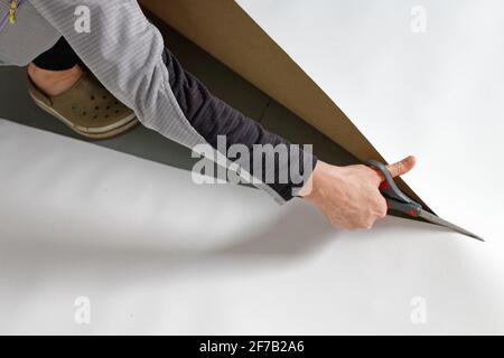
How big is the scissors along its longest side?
8.0 inches, roughly.

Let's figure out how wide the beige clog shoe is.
Best guess: 3.8 inches.

